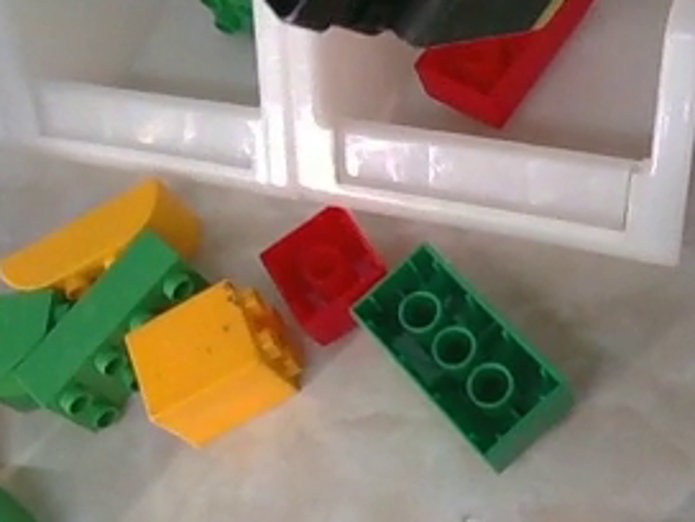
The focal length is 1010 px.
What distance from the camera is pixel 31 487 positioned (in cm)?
34.7

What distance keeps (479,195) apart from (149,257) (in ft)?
0.364

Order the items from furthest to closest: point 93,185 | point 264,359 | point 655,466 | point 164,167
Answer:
point 93,185 > point 164,167 > point 264,359 > point 655,466

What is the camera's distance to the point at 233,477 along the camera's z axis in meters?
0.323

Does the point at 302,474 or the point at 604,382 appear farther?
the point at 302,474

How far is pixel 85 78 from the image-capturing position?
387mm

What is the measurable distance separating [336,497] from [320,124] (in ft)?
0.373

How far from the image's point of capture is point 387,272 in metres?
0.311

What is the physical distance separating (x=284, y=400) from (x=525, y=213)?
0.329 feet

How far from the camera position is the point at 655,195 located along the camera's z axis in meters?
0.267

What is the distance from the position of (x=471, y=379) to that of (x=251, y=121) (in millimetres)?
109

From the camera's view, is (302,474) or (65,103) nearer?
(302,474)

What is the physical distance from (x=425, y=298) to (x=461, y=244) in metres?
0.035

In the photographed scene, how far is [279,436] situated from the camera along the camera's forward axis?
324mm

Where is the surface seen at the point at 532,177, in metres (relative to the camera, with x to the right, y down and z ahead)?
(0.053, -0.024, 0.285)

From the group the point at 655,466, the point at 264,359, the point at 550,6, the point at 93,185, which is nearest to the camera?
the point at 550,6

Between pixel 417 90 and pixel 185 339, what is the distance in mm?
121

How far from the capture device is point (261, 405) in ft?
1.066

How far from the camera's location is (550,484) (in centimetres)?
28.8

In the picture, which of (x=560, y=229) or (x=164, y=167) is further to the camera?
(x=164, y=167)

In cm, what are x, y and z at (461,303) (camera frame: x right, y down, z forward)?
(3.5, 1.3, 30.6)

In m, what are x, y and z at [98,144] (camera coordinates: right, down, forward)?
(-0.087, -0.041, 0.356)

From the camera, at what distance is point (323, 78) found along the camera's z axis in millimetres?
303
